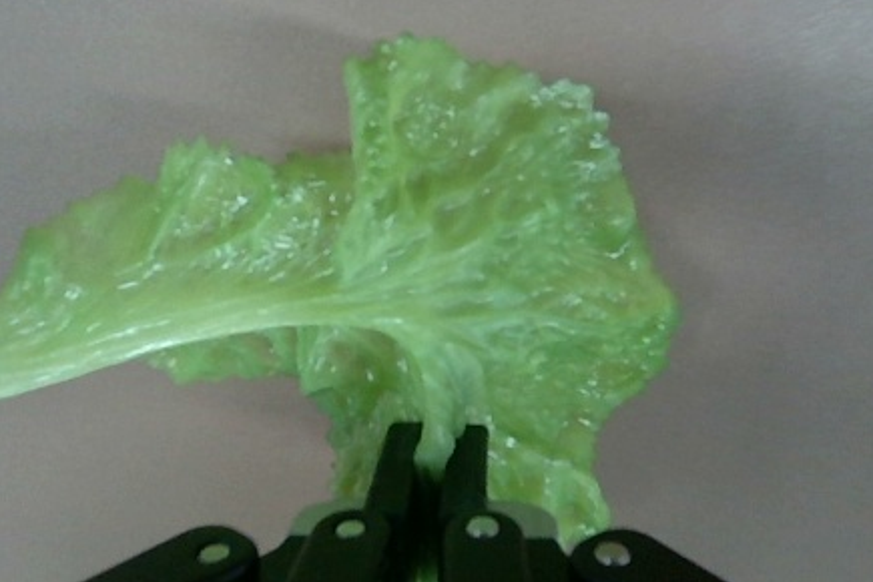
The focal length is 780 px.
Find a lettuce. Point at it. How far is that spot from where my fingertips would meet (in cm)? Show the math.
Where the fingertips would meet: pixel (435, 499), depth ≈ 16.4 cm
Lettuce: pixel (378, 277), depth ≈ 13.7 cm
Forward = object depth - fingertip depth = 13.7 - 16.4 = -2.7 cm
Right of the fingertips ≈ -0.8 cm
Down from the fingertips ≈ -4.9 cm
Straight-line distance = √(forward² + right² + down²) = √((-2.7)² + (-0.8)² + (-4.9)²) = 5.7 cm
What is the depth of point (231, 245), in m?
0.14
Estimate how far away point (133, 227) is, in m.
0.15
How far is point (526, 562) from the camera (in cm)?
11.1
